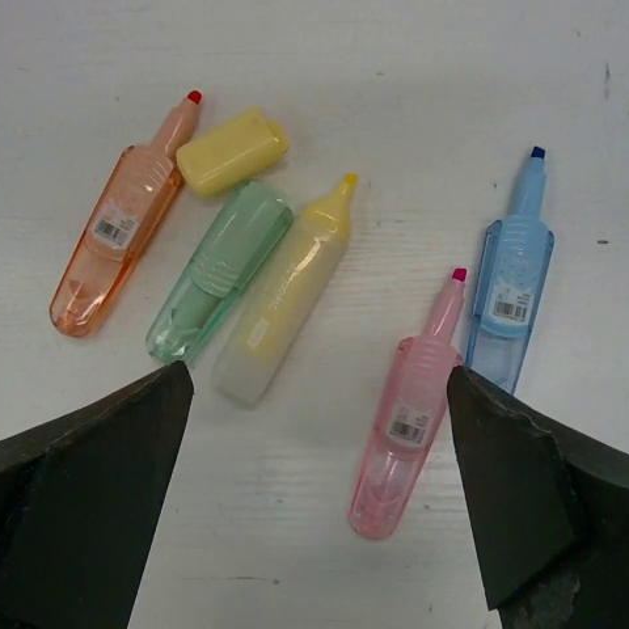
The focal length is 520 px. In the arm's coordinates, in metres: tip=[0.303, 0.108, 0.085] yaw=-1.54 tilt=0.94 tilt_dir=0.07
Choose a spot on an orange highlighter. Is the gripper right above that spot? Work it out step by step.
Orange highlighter: at (143, 189)
Spot straight below the gripper: (334, 369)
Error right in the image: about -0.078 m
Error up in the image: about 0.073 m
Image right, in the arm's axes = (cos(yaw), sin(yaw)) = (cos(-1.54), sin(-1.54)) = (0.031, -1.000)
Image up, in the arm's axes = (-sin(yaw), cos(yaw)) = (1.000, 0.031)
Move = error right * image right + error up * image up = -0.078 * (0.031, -1.000) + 0.073 * (1.000, 0.031) = (0.071, 0.080) m
New position = tip + move = (0.303, 0.108) + (0.071, 0.080) = (0.374, 0.188) m
Length of the move = sqrt(0.071^2 + 0.080^2) = 0.107 m
Lined up (within 0.02 m)? 0.107 >= 0.02, so no
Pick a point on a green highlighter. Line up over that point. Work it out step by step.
Green highlighter: at (253, 219)
Spot straight below the gripper: (334, 369)
Error right in the image: about -0.032 m
Error up in the image: about 0.061 m
Image right, in the arm's axes = (cos(yaw), sin(yaw)) = (cos(-1.54), sin(-1.54)) = (0.031, -1.000)
Image up, in the arm's axes = (-sin(yaw), cos(yaw)) = (1.000, 0.031)
Move = error right * image right + error up * image up = -0.032 * (0.031, -1.000) + 0.061 * (1.000, 0.031) = (0.060, 0.034) m
New position = tip + move = (0.303, 0.108) + (0.060, 0.034) = (0.363, 0.142) m
Length of the move = sqrt(0.060^2 + 0.034^2) = 0.069 m
Lined up already (within 0.02 m)? 0.069 >= 0.02, so no
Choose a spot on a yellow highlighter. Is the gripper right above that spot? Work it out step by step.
Yellow highlighter: at (285, 294)
Spot straight below the gripper: (334, 369)
Error right in the image: about -0.019 m
Error up in the image: about 0.031 m
Image right, in the arm's axes = (cos(yaw), sin(yaw)) = (cos(-1.54), sin(-1.54)) = (0.031, -1.000)
Image up, in the arm's axes = (-sin(yaw), cos(yaw)) = (1.000, 0.031)
Move = error right * image right + error up * image up = -0.019 * (0.031, -1.000) + 0.031 * (1.000, 0.031) = (0.030, 0.020) m
New position = tip + move = (0.303, 0.108) + (0.030, 0.020) = (0.333, 0.128) m
Length of the move = sqrt(0.030^2 + 0.020^2) = 0.036 m
Lined up (within 0.02 m)? 0.036 >= 0.02, so no
